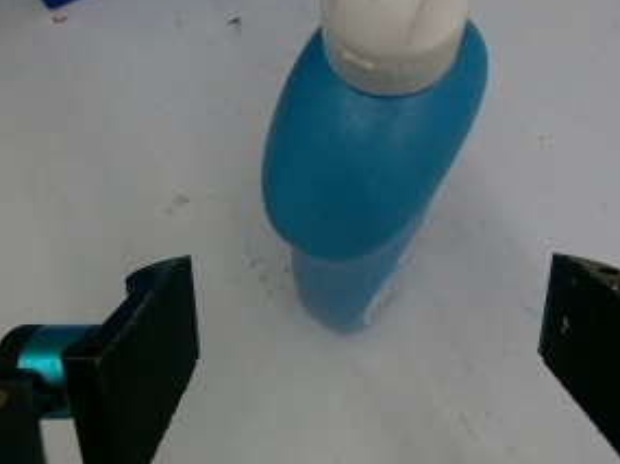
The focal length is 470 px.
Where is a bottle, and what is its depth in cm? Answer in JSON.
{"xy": [381, 94], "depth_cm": 11.0}
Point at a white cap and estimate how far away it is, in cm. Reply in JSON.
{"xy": [392, 31], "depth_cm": 9.8}
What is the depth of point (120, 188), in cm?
30.5
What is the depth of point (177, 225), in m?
0.294
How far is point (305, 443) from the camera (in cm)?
25.1
